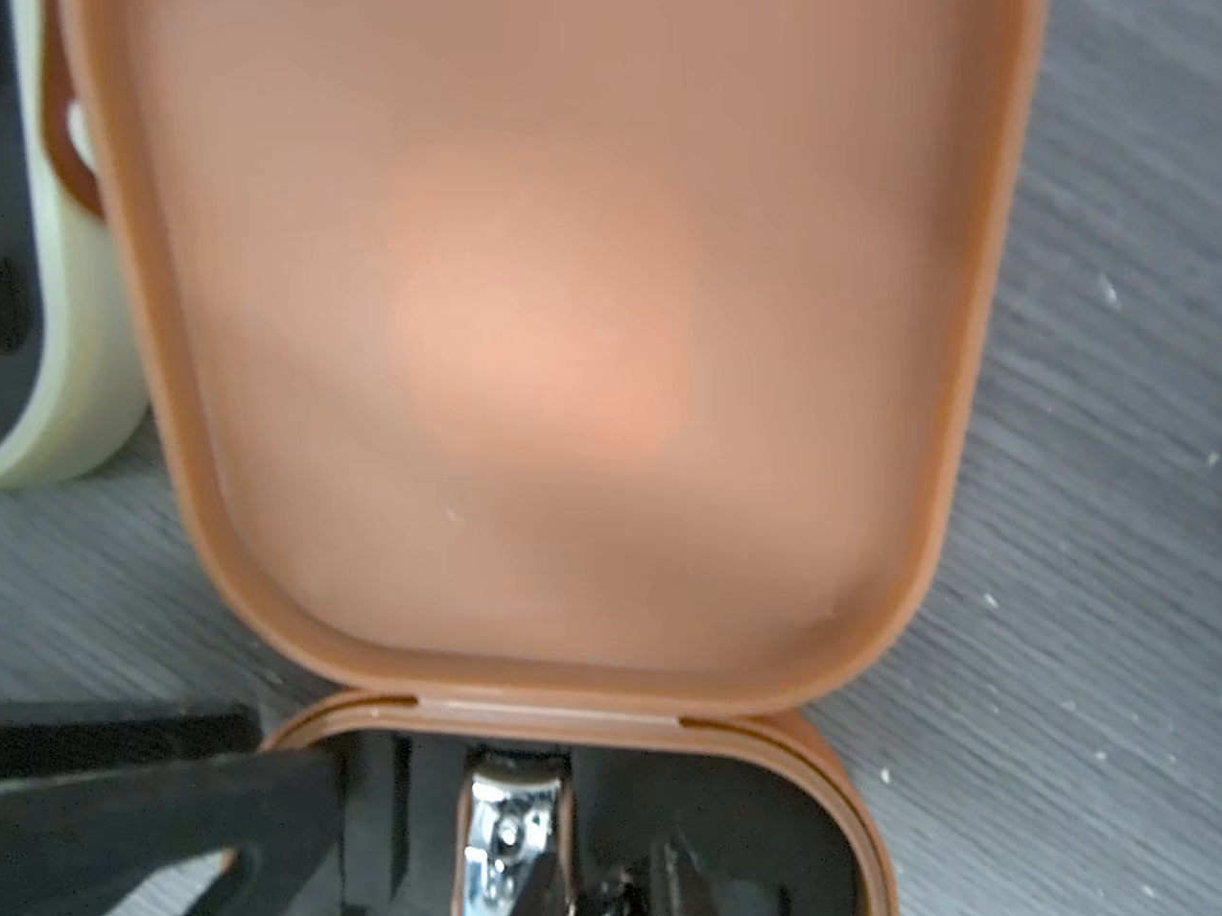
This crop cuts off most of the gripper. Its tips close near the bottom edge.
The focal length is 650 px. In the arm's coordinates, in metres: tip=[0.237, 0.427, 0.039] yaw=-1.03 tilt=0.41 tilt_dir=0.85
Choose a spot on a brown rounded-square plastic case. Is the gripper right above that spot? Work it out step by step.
Brown rounded-square plastic case: at (556, 211)
Spot straight below the gripper: (640, 863)
Error right in the picture ≈ -0.009 m
Error up in the picture ≈ 0.085 m
Picture right, in the arm's axes = (cos(yaw), sin(yaw)) = (cos(-1.03), sin(-1.03)) = (0.515, -0.857)
Picture up, in the arm's axes = (-sin(yaw), cos(yaw)) = (0.857, 0.515)
Move = error right × picture right + error up × picture up = -0.009 × (0.515, -0.857) + 0.085 × (0.857, 0.515) = (0.068, 0.051) m
New position = tip + move = (0.237, 0.427) + (0.068, 0.051) = (0.305, 0.478) m
Distance to move = √(0.068² + 0.051²) = 0.085 m
Lined up (within 0.02 m)? 0.085 ≥ 0.02, so no
